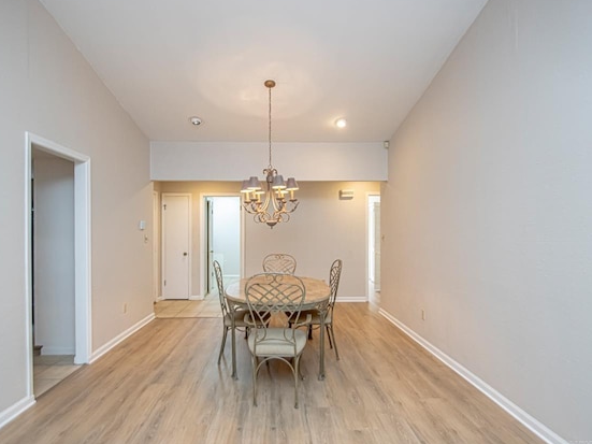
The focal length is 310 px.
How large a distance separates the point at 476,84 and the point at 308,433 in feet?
10.3

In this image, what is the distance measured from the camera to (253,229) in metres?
5.77

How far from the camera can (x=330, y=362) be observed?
126 inches

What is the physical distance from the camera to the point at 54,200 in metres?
3.27

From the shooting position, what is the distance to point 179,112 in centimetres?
394

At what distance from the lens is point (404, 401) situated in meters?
2.51

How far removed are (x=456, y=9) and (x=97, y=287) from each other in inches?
173

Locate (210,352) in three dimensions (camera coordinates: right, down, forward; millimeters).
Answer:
(-975, 1457, 3407)

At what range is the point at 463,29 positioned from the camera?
295 centimetres

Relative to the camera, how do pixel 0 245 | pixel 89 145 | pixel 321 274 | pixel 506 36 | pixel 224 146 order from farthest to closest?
pixel 321 274 → pixel 224 146 → pixel 89 145 → pixel 506 36 → pixel 0 245

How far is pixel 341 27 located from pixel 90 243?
3.28m

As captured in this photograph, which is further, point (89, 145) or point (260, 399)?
point (89, 145)

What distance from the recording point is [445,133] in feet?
10.9

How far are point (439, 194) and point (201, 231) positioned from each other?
4.23 m

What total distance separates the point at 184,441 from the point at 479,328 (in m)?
2.50

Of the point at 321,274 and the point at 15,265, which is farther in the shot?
the point at 321,274

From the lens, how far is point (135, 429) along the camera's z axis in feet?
6.75

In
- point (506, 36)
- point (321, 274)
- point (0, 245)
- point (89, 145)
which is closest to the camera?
point (0, 245)

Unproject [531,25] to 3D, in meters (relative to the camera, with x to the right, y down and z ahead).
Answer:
(1.64, -1.38, 2.26)

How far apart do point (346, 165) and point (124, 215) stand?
3.27 m

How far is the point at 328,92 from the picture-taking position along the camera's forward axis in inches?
146

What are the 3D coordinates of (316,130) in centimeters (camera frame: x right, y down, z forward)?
(28, -132, 447)

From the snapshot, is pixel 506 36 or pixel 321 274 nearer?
pixel 506 36
